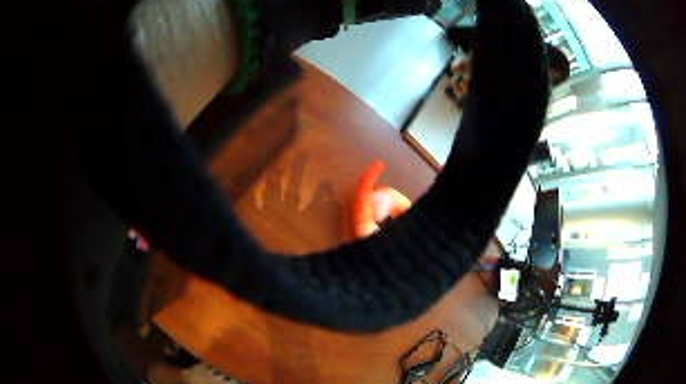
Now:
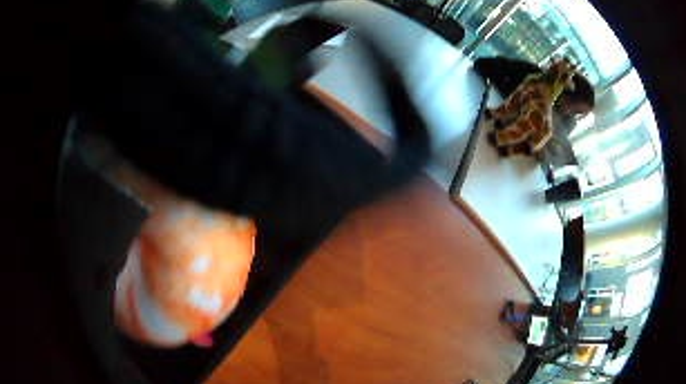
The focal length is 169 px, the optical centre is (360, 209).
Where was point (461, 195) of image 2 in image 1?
[410, 133]
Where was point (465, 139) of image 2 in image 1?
[424, 93]
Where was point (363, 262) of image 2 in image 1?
[309, 182]
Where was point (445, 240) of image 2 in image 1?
[394, 171]
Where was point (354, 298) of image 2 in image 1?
[301, 215]
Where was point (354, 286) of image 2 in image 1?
[301, 204]
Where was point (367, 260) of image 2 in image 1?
[314, 180]
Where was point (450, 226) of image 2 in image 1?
[399, 160]
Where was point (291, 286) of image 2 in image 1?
[244, 204]
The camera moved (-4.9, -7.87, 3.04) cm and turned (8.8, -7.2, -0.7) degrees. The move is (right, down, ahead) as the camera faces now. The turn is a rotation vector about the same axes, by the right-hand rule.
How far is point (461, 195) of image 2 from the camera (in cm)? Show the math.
Match in image 1: (410, 133)
Lens distortion: too large to triangulate
Depth ~ 29.4 cm
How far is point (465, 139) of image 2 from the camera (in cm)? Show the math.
Match in image 1: (424, 93)
Lens distortion: too large to triangulate
Depth ~ 35.8 cm
